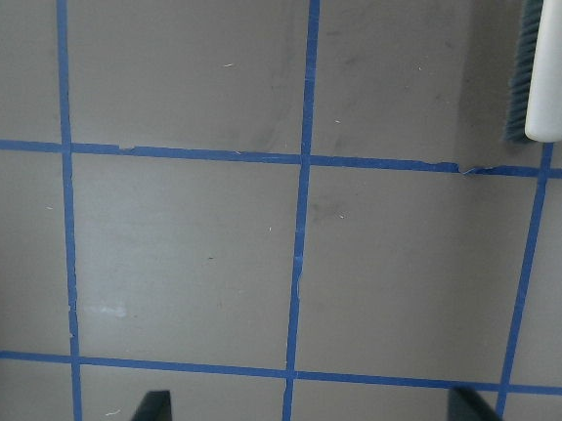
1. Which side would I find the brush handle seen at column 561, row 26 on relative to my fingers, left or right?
right
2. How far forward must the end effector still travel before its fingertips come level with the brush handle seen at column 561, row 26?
0.233 m
